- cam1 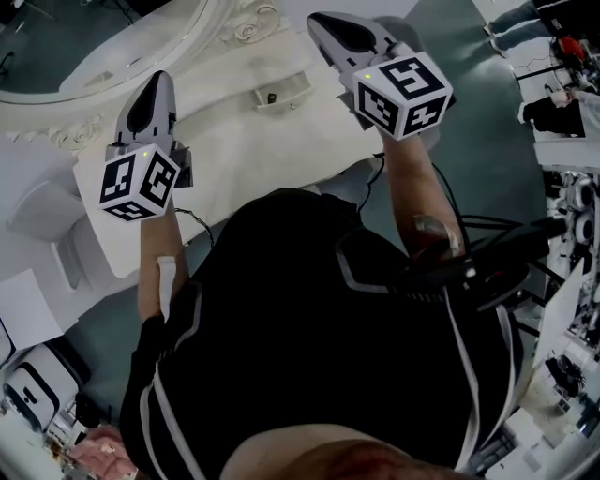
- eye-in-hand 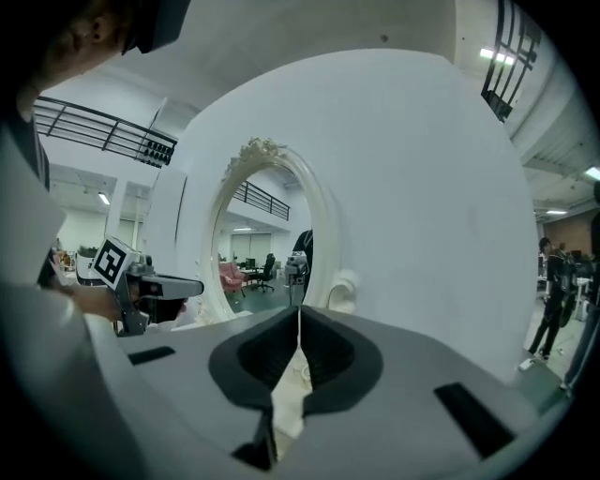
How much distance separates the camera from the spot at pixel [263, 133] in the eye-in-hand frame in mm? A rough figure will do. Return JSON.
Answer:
{"answer_mm": 444}
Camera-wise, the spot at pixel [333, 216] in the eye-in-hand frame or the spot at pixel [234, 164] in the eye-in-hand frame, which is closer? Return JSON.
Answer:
{"answer": "spot at pixel [333, 216] in the eye-in-hand frame"}
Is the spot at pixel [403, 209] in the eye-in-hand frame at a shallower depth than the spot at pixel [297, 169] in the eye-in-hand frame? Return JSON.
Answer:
{"answer": true}
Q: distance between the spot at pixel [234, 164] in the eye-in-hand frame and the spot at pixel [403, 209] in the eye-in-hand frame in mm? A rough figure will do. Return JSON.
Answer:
{"answer_mm": 539}
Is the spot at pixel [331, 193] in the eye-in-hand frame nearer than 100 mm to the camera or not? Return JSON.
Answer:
{"answer": false}
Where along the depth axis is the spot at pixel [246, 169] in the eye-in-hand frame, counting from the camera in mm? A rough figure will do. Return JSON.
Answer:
{"answer_mm": 470}
